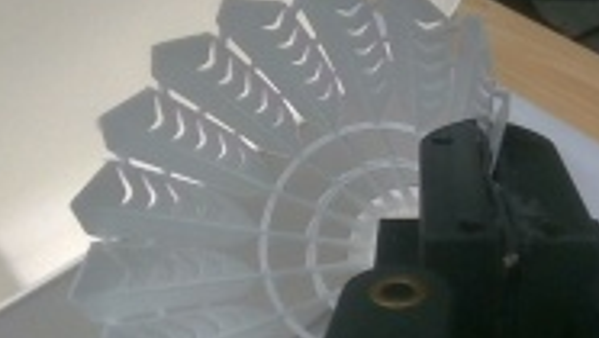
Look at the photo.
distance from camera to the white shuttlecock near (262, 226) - 164 mm.
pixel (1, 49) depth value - 364 mm.
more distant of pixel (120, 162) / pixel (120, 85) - Pixel (120, 85).
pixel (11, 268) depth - 404 mm.
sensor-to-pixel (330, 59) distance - 164 mm.
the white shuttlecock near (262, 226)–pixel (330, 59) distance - 42 mm.
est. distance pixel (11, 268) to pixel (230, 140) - 281 mm.
